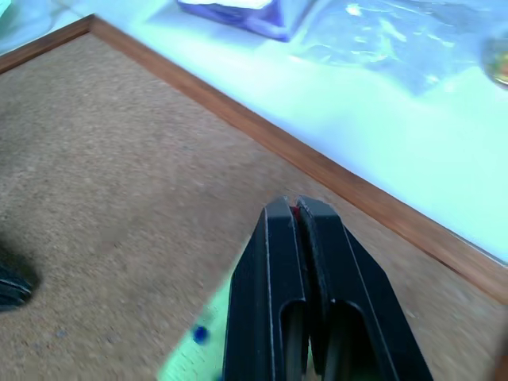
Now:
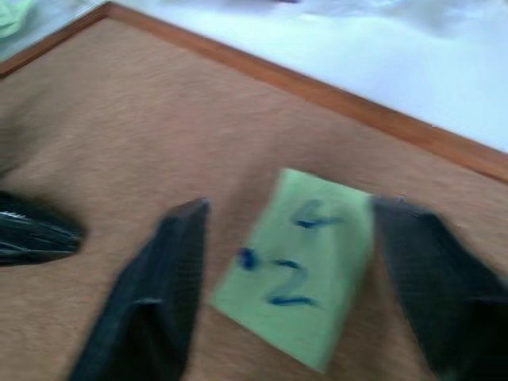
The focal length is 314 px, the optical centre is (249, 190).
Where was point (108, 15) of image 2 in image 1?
[90, 30]
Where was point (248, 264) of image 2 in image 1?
[199, 337]
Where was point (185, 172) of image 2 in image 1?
[148, 225]
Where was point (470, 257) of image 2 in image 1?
on the gripper
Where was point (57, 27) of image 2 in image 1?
[35, 34]
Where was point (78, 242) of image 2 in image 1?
[27, 295]
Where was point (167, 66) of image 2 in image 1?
[144, 99]
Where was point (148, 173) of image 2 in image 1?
[110, 222]
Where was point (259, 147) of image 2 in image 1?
[227, 205]
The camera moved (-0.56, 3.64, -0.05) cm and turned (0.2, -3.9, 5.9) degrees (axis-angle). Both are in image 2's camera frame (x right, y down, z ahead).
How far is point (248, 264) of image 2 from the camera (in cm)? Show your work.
In image 1: (199, 337)
Lens distortion: small
Corrected for the turn = (199, 337) rotated by (-0.2, 3.9, -5.9) degrees = (236, 341)
Parallax in y = 341 − 264 = 77 px
Pixels from centre = 341 − 190 = 151 px
Depth = (focal length × move down − pixels from centre × move ahead) ÷ parallax = (314 × 3.64 − 151 × (-0.05)) ÷ 77 = (1142.96 − (-7.55)) ÷ 77 = 1150.51 ÷ 77 = 14.9 cm
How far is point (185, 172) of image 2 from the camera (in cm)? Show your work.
In image 1: (148, 225)
Lens distortion: small
Corrected for the turn = (148, 225) rotated by (-0.2, 3.9, -5.9) degrees = (175, 234)
Parallax in y = 234 − 172 = 62 px
Pixels from centre = 234 − 190 = 44 px
Depth = (focal length × move down − pixels from centre × move ahead) ÷ parallax = (314 × 3.64 − 44 × (-0.05)) ÷ 62 = (1142.96 − (-2.2)) ÷ 62 = 1145.16 ÷ 62 = 18.5 cm
